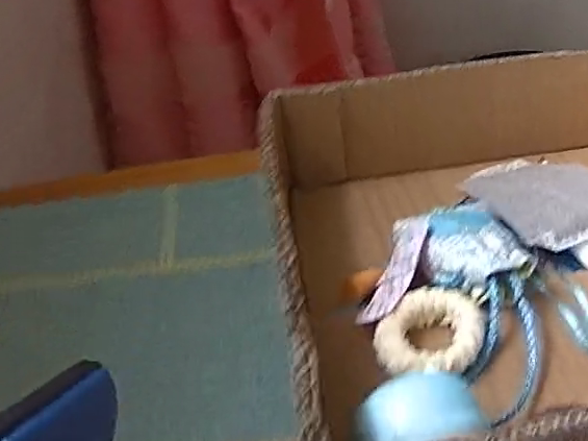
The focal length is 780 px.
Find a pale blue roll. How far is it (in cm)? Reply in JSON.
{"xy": [414, 410], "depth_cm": 23.5}
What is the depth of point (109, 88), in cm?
81.3
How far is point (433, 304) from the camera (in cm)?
31.3
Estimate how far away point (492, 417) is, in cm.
27.9
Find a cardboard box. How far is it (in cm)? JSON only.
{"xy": [362, 156], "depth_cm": 42.7}
